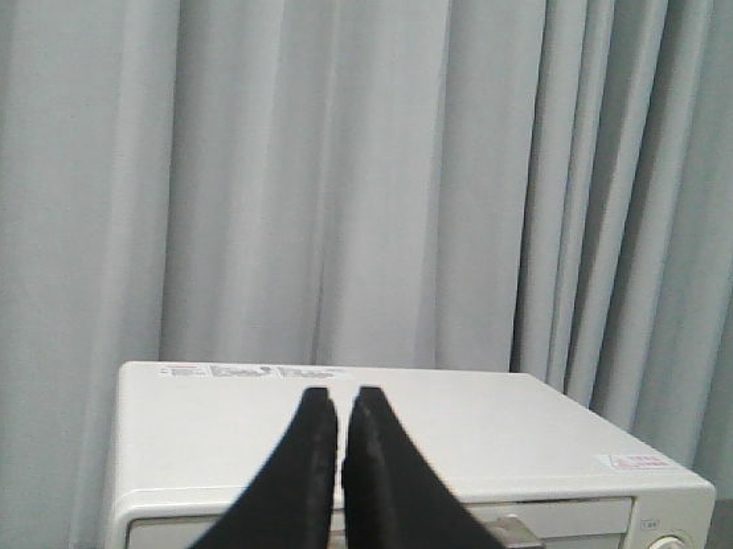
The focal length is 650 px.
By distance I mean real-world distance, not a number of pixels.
Measure the straight-line distance from the spot at pixel (28,464) to the spot at pixel (413,46). ~51.4 cm.
Judging by depth only, is the spot at pixel (413,46) nearer to the viewer than the spot at pixel (671,44)? Answer yes or no. Yes.
Which has the lower depth value, the spot at pixel (28,464) or the spot at pixel (330,463)? The spot at pixel (330,463).
Any idea how far the spot at pixel (330,463) is from the spot at pixel (671,44)? ~77.5 cm.
How far does the spot at pixel (463,185) lie from the point of view of this shot? ~67.3 cm.
What is the depth value of the spot at pixel (373,420)? ~9.8 cm.
Estimate how far from the lens the spot at pixel (707,304) is. ~81.2 cm.
